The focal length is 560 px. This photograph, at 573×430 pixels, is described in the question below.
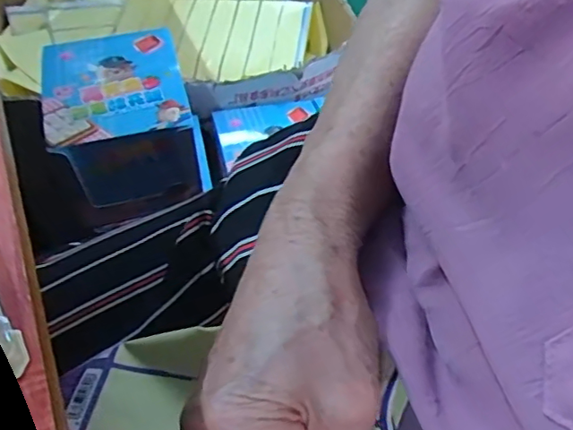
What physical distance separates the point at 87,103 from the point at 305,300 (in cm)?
45.3

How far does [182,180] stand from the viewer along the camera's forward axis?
0.62 metres

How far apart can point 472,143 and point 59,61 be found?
54.0 cm

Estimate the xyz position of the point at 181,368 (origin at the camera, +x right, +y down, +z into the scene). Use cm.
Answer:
(-5.5, 8.0, 29.0)

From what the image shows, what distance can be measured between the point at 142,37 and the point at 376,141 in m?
0.47

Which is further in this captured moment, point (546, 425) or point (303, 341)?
point (303, 341)

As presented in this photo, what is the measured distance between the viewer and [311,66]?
2.528 ft

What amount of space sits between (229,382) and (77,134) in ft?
1.41

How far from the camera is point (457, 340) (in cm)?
19.3

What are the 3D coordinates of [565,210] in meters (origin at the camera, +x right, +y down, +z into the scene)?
(0.078, -0.001, 0.157)

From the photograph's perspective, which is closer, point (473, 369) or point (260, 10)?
point (473, 369)

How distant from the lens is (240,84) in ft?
2.45

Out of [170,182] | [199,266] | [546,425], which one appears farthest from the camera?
[170,182]

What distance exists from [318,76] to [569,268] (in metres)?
0.67

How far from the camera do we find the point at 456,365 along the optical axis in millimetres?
194

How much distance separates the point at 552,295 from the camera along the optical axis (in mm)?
161

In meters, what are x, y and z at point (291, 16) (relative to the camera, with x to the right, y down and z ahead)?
(0.008, -0.335, 0.945)

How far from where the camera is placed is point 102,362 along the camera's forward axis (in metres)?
0.31

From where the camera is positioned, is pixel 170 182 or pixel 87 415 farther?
pixel 170 182

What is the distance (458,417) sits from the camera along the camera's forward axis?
18.9 centimetres

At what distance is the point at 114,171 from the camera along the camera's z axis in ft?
1.91

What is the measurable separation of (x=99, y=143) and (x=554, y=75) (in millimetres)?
472

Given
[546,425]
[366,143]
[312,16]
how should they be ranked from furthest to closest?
[312,16] → [366,143] → [546,425]
